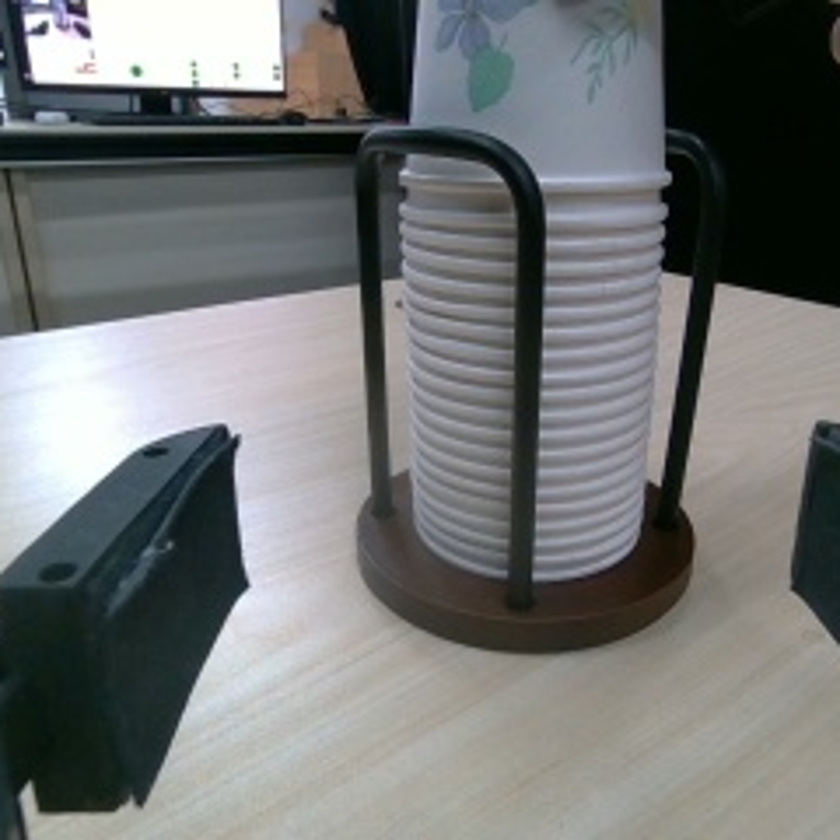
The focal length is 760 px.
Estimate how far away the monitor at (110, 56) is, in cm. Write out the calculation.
Real size ≈ 56.1 cm
Edge pixels: (15, 56), (281, 56)
Size in the image = 281 − 15 = 266 px
Distance from the camera = focal length × real size / size in the image = 760 × 56.1 / 266 = 160.3 cm
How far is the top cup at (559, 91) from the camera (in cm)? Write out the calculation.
Real size ≈ 5.9 cm
Edge pixels: (414, 91), (659, 91)
Size in the image = 659 − 414 = 245 px
Distance from the camera = focal length × real size / size in the image = 760 × 5.9 / 245 = 18.3 cm
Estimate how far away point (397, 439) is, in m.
0.333
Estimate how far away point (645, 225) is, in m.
0.188
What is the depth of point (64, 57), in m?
1.568
